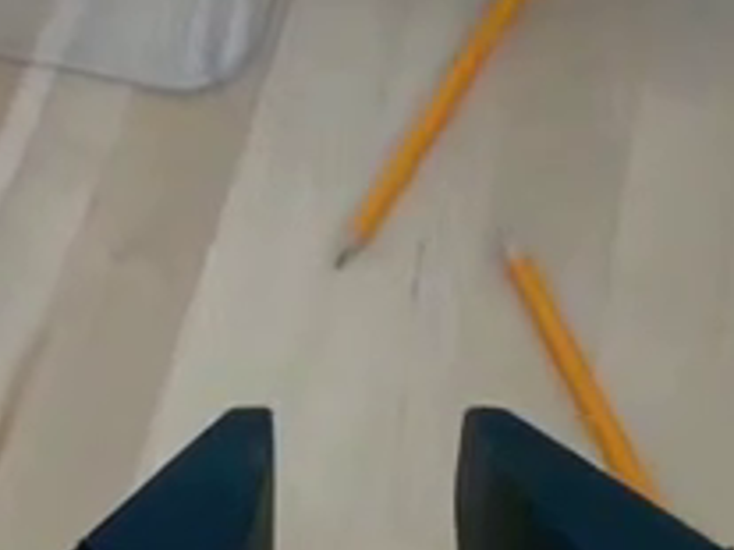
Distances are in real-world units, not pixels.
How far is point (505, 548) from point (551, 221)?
1.105 ft

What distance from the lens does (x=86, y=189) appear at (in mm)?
421

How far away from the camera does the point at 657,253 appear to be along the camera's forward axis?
415 mm

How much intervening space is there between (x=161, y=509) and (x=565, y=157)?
36.7 cm

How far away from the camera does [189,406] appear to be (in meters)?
0.385

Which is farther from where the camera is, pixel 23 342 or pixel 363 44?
pixel 363 44

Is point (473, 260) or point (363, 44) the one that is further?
point (363, 44)

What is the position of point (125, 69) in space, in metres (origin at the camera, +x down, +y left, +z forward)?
(-0.081, 0.096, 0.446)

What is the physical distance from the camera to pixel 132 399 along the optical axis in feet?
1.265

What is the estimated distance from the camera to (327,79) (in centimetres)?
44.5

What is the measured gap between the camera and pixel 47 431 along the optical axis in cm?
37.9

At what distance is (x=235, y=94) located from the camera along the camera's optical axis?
442 mm

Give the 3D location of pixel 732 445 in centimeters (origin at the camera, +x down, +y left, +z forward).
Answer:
(5.5, -11.7, 38.4)

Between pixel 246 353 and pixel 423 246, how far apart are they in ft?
0.245

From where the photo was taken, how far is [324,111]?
1.439 ft

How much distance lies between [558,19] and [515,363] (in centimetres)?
14.8

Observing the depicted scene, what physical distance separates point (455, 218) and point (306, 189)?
5.5cm

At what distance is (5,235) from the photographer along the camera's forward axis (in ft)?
1.349

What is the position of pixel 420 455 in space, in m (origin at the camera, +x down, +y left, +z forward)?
(0.059, -0.016, 0.380)

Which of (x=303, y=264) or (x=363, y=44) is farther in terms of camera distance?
(x=363, y=44)

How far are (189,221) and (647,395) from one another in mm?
170
